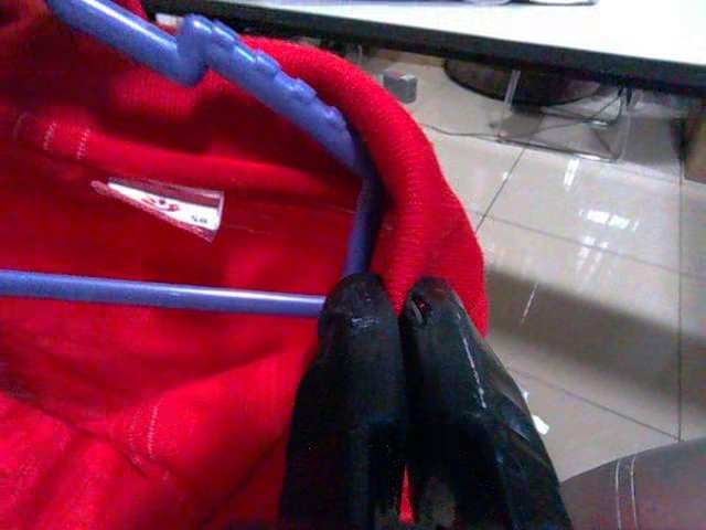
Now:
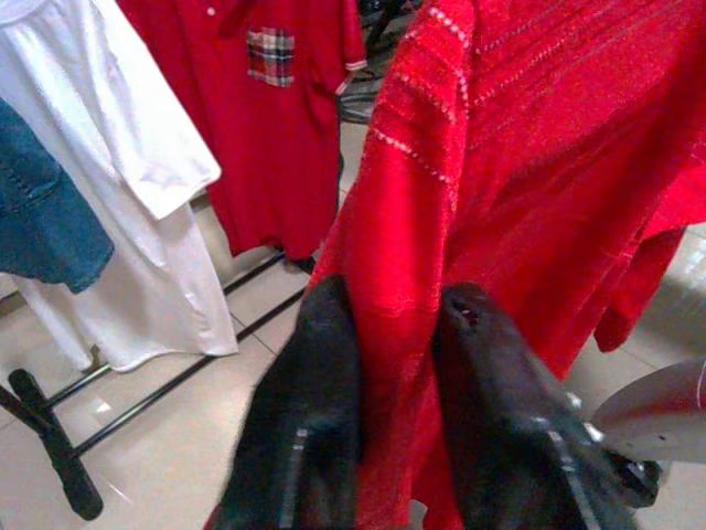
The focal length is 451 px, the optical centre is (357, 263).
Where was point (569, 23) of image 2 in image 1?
moved
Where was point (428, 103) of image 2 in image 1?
moved
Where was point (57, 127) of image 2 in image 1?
out of view
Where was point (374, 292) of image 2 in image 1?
moved
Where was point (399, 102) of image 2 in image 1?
moved
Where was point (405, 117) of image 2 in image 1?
moved
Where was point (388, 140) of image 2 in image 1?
moved
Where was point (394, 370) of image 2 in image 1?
moved
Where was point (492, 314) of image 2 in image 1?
on the gripper
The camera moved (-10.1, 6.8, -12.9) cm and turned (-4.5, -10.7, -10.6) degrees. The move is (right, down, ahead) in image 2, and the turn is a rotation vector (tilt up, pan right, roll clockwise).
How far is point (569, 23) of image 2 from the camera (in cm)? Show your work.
Match in image 1: it moved, so can't triangulate
Depth ~ 8.8 cm
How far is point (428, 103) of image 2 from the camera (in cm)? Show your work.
Match in image 1: it moved, so can't triangulate
Depth ~ 7.0 cm
